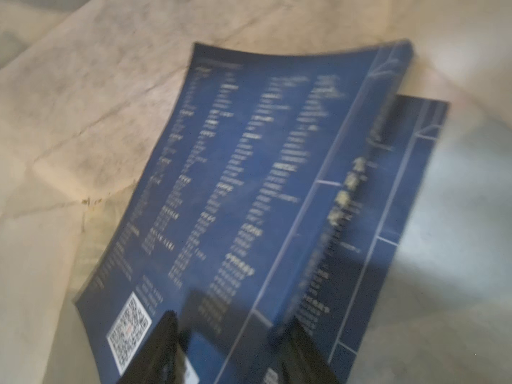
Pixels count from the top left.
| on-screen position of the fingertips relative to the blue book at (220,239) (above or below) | below |
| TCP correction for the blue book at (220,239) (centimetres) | left 0, up 2 |
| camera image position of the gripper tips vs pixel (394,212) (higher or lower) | lower |
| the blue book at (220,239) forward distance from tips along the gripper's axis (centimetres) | 2 |
